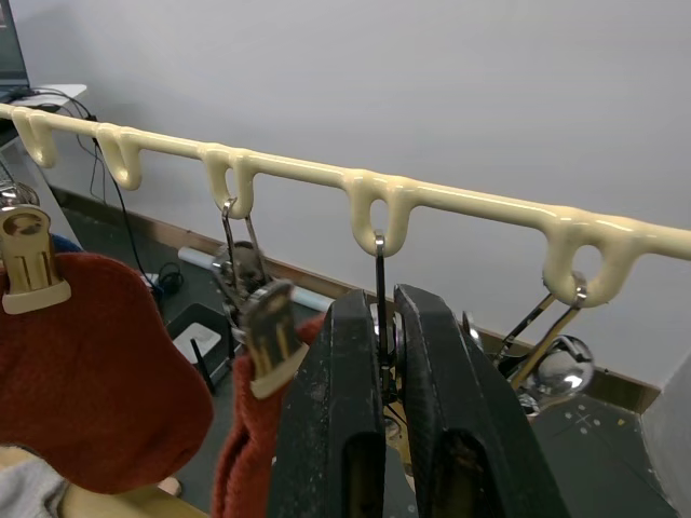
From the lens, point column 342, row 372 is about 6.8 cm away.
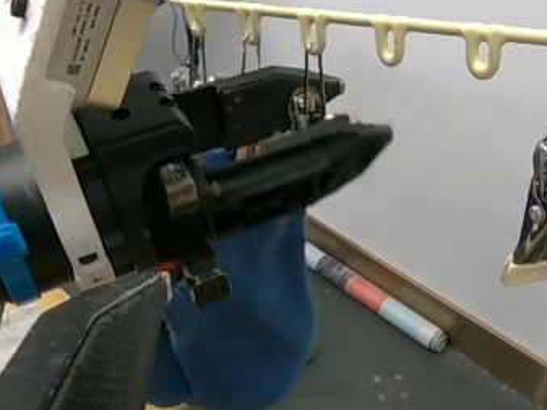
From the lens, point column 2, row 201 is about 18.8 cm away.
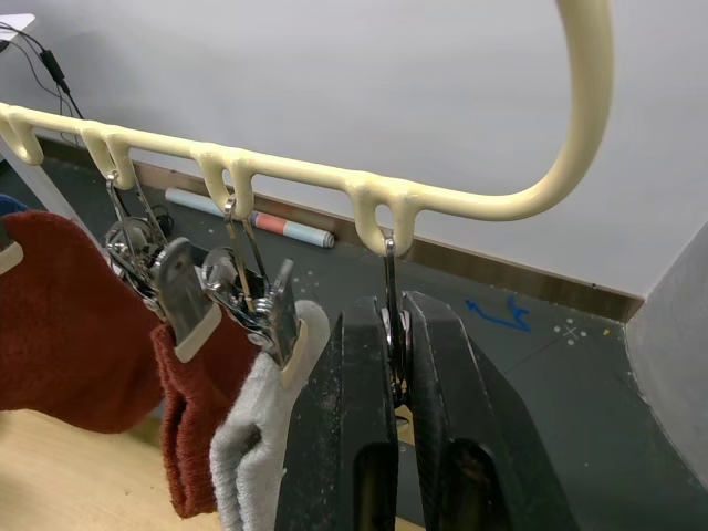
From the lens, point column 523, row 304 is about 110.4 cm away.
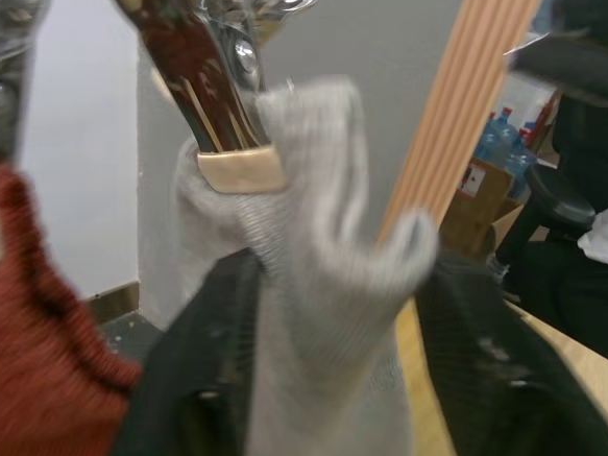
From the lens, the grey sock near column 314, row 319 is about 9.0 cm away.
